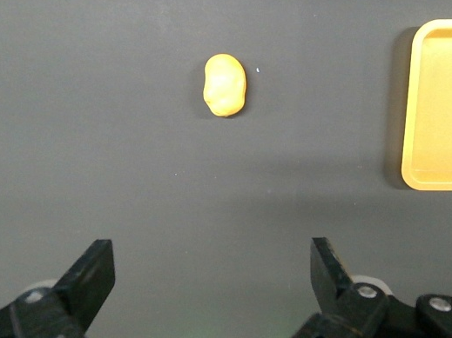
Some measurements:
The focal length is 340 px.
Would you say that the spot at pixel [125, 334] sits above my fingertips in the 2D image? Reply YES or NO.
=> NO
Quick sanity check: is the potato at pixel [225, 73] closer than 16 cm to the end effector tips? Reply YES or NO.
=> NO
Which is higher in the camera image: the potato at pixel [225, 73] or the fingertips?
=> the potato at pixel [225, 73]
